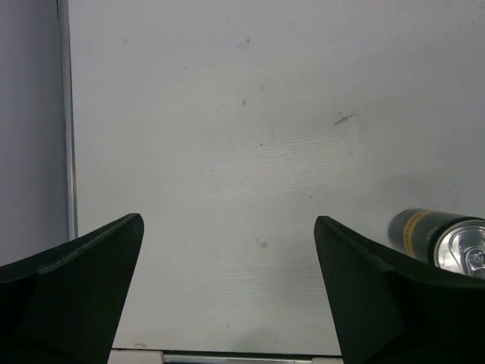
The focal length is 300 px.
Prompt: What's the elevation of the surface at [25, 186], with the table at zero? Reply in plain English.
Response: Its height is 1.3 inches.

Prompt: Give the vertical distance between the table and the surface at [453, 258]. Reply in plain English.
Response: Its height is 5.8 inches.

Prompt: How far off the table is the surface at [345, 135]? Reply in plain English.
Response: It's 0.0 inches up.

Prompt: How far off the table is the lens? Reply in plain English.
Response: It's 15.2 inches up.

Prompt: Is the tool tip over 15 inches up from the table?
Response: no

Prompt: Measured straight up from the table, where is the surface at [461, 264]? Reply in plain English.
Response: Its height is 5.8 inches.

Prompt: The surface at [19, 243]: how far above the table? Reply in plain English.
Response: It's 1.8 inches up.

